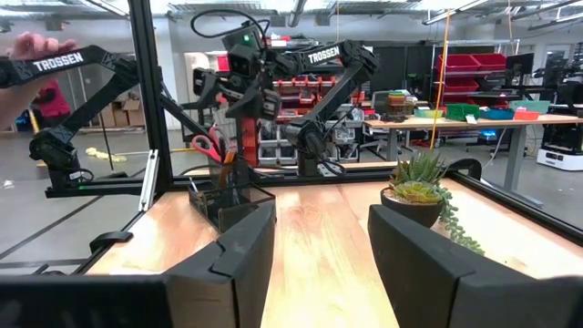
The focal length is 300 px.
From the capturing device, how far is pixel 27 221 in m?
2.479

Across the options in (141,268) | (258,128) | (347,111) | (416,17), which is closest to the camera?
(141,268)

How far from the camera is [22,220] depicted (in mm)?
2522

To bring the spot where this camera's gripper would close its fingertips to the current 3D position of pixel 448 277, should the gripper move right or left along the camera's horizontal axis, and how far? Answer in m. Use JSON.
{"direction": "right", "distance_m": 0.021}

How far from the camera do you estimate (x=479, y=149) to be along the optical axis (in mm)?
4422

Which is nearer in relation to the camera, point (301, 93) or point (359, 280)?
point (359, 280)

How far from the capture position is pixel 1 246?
2.100 meters

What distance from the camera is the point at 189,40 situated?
4.953 meters

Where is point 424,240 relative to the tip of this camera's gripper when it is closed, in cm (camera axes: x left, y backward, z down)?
(-2.2, 3.6, 0.0)

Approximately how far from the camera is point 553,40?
15.625ft

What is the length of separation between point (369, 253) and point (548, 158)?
4340mm

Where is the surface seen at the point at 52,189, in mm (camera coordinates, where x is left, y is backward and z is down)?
(576, -699, 58)

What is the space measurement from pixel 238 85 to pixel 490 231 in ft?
1.695

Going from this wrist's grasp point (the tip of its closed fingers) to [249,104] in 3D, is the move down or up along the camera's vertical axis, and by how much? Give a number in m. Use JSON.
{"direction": "up", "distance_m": 0.131}

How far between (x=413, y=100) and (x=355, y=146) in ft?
3.130

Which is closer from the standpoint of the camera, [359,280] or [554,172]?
[359,280]

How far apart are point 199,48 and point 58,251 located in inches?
155.60

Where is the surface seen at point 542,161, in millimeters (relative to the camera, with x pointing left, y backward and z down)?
(-3090, -3615, -47)

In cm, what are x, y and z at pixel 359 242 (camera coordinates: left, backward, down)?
(-10.6, -47.1, 12.3)

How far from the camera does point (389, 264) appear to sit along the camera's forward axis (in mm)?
86

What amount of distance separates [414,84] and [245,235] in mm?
5429

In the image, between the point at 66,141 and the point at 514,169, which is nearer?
the point at 66,141

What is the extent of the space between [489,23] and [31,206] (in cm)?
679.3

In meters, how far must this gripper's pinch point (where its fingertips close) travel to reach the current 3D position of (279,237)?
0.399

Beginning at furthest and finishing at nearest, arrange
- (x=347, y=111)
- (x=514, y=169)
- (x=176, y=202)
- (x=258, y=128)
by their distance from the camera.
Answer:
(x=514, y=169) > (x=258, y=128) > (x=347, y=111) > (x=176, y=202)

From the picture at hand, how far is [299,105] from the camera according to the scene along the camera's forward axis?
7.692ft

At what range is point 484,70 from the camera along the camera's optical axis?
15.115 feet
